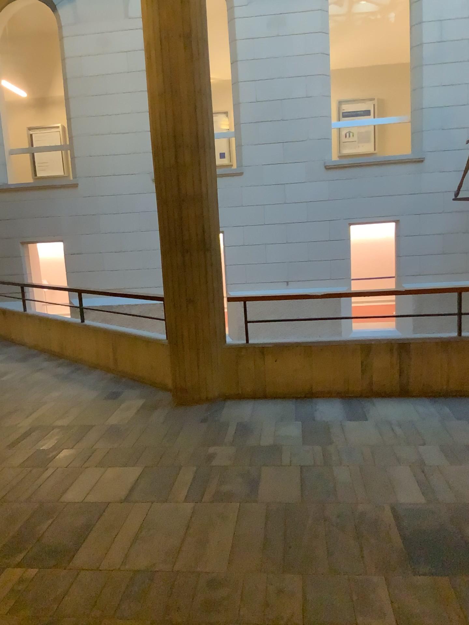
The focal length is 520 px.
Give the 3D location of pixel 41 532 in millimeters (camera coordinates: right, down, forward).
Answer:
(-1008, 1191, 2727)

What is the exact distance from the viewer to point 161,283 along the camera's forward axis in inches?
180

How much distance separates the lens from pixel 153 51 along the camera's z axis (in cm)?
421

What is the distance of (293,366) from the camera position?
15.2 feet

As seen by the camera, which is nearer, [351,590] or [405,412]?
[351,590]

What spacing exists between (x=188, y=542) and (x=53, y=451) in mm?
1597

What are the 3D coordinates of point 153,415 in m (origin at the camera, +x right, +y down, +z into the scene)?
(-0.68, 0.93, 4.43)

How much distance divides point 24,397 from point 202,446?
2.17 metres

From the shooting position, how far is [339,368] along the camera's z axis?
15.1 feet

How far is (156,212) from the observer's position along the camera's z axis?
14.6 feet

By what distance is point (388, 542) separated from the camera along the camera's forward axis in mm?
2469

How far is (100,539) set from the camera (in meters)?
2.62

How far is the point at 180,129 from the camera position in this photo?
14.2ft

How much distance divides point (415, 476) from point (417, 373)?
5.19 ft

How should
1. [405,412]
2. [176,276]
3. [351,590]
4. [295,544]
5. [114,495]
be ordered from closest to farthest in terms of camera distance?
[351,590]
[295,544]
[114,495]
[405,412]
[176,276]

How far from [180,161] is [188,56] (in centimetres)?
85

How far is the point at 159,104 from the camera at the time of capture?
4.27 metres

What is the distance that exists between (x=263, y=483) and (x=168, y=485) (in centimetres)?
58

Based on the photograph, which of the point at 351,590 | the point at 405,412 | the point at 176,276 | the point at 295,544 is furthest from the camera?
the point at 176,276

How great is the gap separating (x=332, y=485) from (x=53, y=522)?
5.15 feet

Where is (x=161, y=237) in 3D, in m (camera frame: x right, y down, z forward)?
(-0.62, -0.59, 4.42)

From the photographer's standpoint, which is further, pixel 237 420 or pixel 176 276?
pixel 176 276

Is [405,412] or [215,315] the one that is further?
[215,315]
